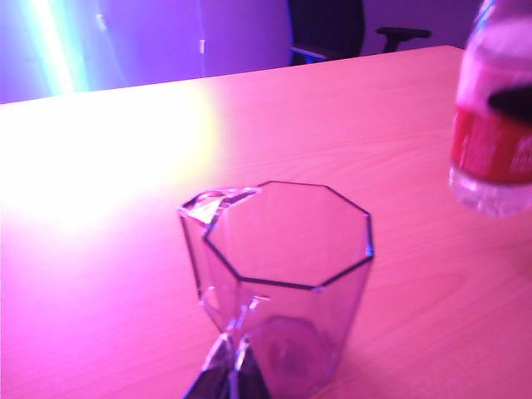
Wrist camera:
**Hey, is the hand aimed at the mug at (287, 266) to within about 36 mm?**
No

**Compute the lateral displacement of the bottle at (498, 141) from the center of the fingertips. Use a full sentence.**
The horizontal offset in the image from the tool tip to the bottle at (498, 141) is 154 mm right.

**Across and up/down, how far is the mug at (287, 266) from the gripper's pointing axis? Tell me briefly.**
Go 17 mm right and 72 mm down.

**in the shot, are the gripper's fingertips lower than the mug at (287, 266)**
Yes.

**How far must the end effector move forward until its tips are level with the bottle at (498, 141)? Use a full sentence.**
Moving straight along its axis, the tool tip reaches the level of the bottle at (498, 141) after 170 mm.

